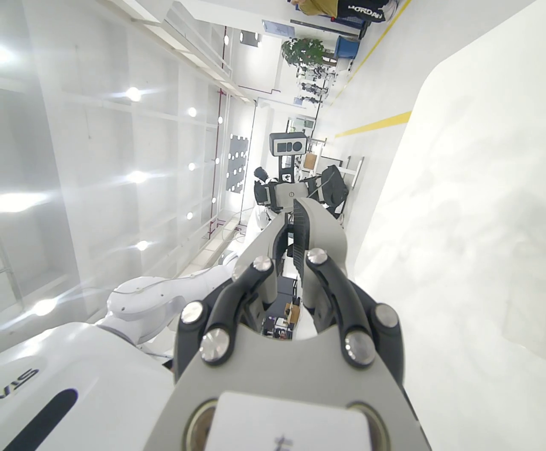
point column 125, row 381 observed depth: 28 centimetres
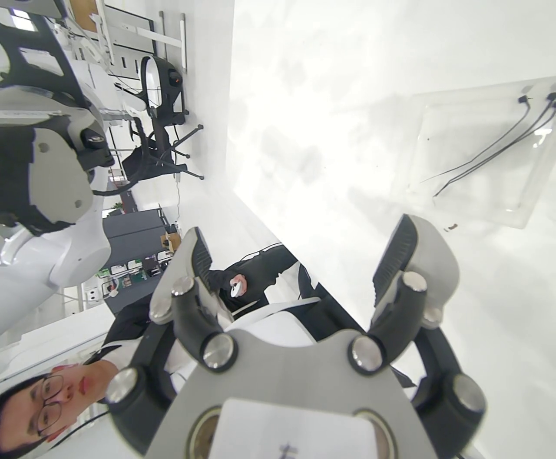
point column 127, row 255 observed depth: 360 centimetres
